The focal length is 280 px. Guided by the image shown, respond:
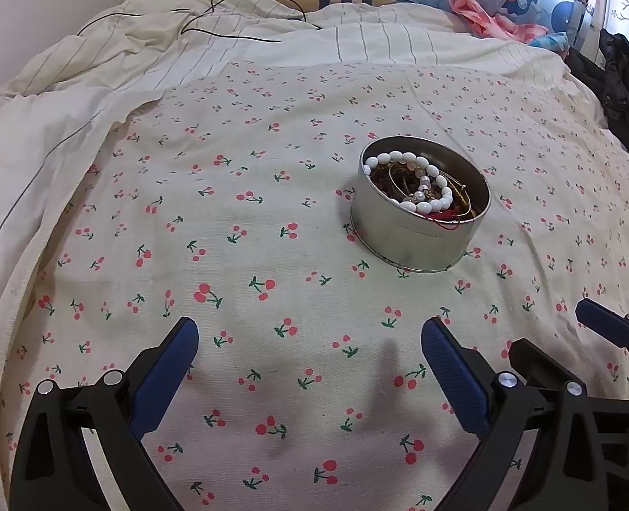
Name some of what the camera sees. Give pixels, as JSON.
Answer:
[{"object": "red cord", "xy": [440, 217]}]

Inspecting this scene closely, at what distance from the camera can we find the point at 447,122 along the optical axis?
0.28 meters

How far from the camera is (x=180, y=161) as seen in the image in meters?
0.25

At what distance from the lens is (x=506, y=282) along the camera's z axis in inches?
6.42

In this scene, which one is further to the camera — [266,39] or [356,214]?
[266,39]

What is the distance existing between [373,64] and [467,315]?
0.44 metres

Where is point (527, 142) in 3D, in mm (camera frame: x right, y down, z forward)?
(278, -141, 259)

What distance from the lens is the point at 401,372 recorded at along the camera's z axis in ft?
0.44

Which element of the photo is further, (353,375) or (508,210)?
(508,210)

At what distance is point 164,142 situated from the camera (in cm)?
26.4

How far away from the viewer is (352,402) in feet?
0.42

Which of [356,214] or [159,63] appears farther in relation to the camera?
[159,63]

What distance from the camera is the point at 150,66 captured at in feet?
1.43

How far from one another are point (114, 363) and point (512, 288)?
0.28 metres

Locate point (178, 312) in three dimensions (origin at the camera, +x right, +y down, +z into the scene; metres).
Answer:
(-0.084, 0.036, 0.156)

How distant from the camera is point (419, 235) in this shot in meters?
0.15

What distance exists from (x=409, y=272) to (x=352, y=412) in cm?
9.5

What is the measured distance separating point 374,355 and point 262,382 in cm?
6.1
